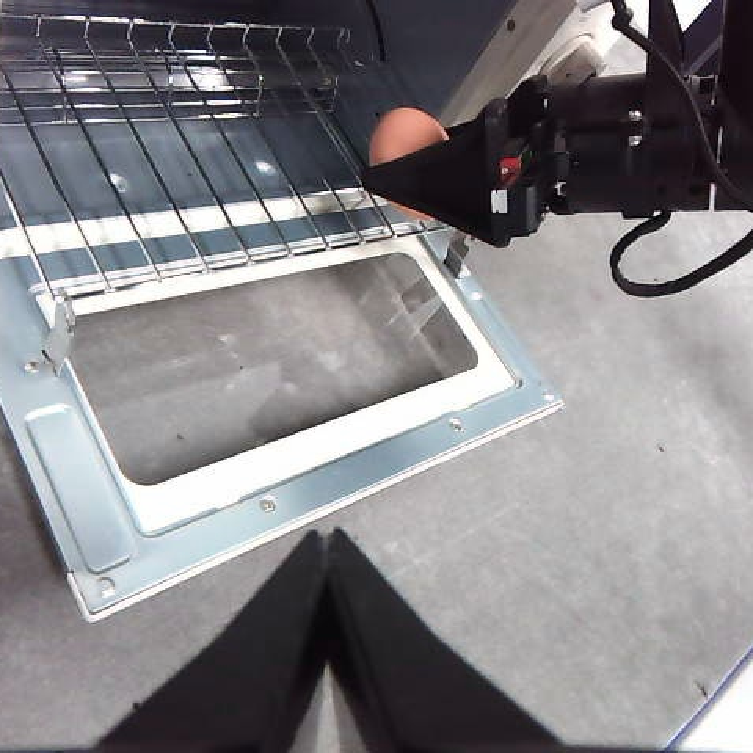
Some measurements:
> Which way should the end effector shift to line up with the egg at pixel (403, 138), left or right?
Pretty sure it's right.
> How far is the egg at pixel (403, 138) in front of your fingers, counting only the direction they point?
Still 0.280 meters.
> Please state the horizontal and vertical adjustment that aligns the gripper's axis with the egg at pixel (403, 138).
You'd move 0.038 meters to the right and 0.058 meters up.
